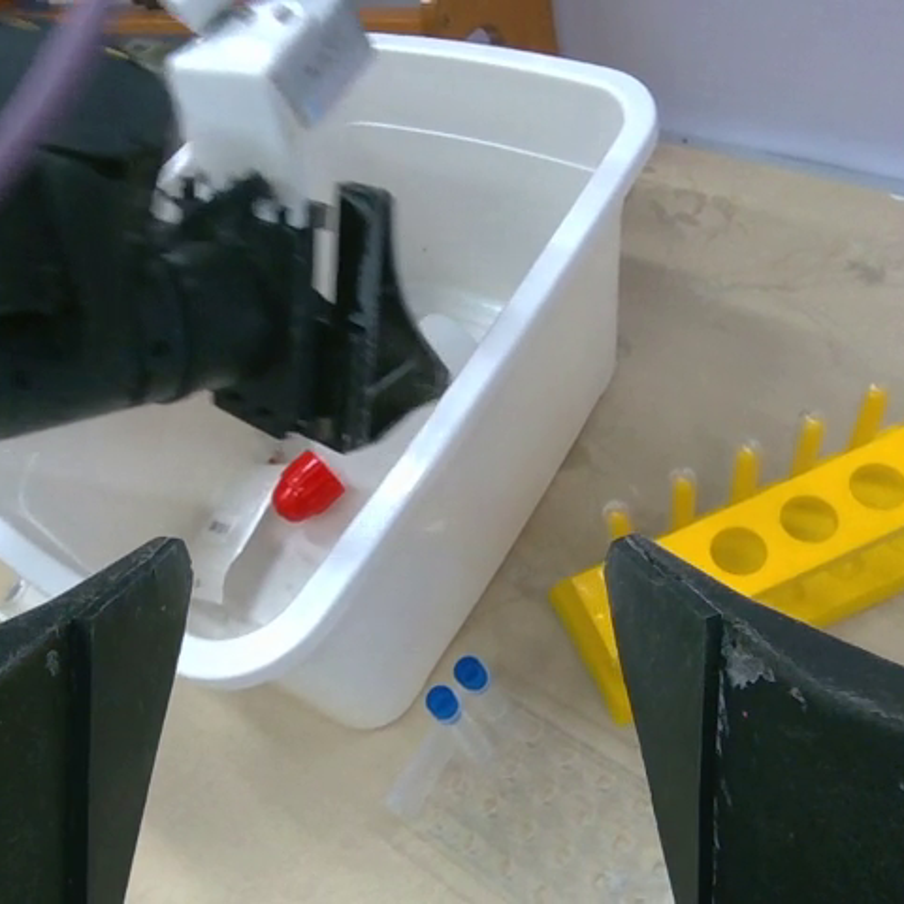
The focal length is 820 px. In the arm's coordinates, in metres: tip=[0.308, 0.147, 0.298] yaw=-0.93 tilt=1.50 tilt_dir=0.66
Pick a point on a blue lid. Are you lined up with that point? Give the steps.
Blue lid: pixel (469, 669)
Where the gripper would land if lowered vertically: (573, 831)
Error right in the image ~ -0.028 m
Error up in the image ~ 0.052 m
Image right, in the arm's axes = (cos(yaw), sin(yaw)) = (cos(-0.93), sin(-0.93)) = (0.598, -0.802)
Image up, in the arm's axes = (-sin(yaw), cos(yaw)) = (0.802, 0.598)
Move = error right * image right + error up * image up = -0.028 * (0.598, -0.802) + 0.052 * (0.802, 0.598) = (0.025, 0.054) m
Goal = tip + move = (0.308, 0.147) + (0.025, 0.054) = (0.333, 0.201) m
Length of the move = sqrt(0.025**2 + 0.054**2) = 0.060 m
Lined up (within 0.02 m)? 0.060 >= 0.02, so no
